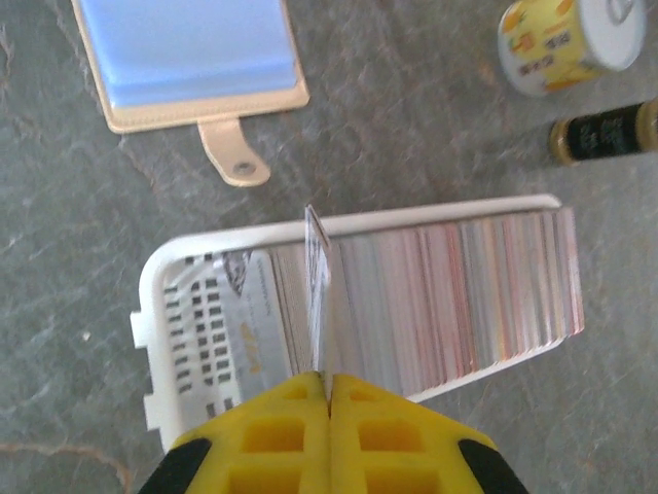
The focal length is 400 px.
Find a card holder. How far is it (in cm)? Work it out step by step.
Location: (142, 108)
Edges: (99, 93), (307, 93)
Size in the image = 307 - 99 = 208 px
True size ≈ 10.4 cm
Distance = focal length * true size / size in the image = 400 * 10.4 / 208 = 20.0 cm
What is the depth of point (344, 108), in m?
0.246
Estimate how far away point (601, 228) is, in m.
0.370
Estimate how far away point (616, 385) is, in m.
0.386
